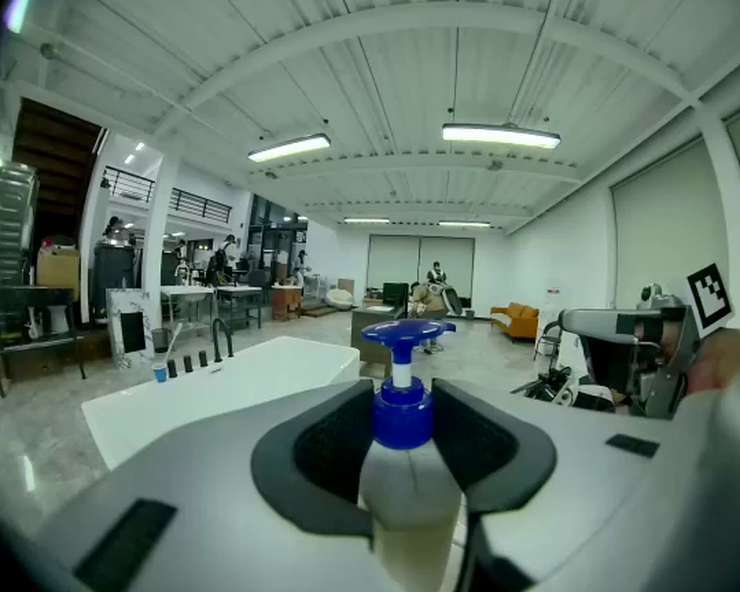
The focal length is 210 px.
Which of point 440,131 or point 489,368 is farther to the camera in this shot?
point 489,368

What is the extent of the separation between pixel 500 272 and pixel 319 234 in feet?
19.429

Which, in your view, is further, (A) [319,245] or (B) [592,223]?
(A) [319,245]

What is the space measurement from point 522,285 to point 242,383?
5.811 metres

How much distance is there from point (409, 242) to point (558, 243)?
402.1 centimetres

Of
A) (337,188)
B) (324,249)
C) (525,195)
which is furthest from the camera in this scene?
(324,249)

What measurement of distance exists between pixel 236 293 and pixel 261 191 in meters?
2.189

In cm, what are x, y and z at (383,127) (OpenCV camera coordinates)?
(10.0, -199.8, 201.8)

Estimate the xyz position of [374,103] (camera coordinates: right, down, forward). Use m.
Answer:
(-0.029, -1.970, 1.649)

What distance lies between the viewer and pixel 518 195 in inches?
123.62

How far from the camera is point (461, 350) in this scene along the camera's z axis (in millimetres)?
3273

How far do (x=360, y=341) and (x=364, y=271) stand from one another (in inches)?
169.80

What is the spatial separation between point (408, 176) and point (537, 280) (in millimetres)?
3593

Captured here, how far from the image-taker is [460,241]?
571.3 cm

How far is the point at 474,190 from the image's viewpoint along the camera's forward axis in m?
3.351

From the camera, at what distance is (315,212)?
537.9cm

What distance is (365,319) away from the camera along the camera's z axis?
226.7 cm

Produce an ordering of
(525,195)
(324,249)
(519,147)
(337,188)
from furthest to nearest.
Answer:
(324,249) → (337,188) → (525,195) → (519,147)

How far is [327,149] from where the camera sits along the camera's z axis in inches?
102.43

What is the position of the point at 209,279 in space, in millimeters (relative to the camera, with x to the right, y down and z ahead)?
(-3626, -309, 4200)

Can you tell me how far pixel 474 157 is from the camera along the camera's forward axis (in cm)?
223.6

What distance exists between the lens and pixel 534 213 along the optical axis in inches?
131.95

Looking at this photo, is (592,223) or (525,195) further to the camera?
(525,195)
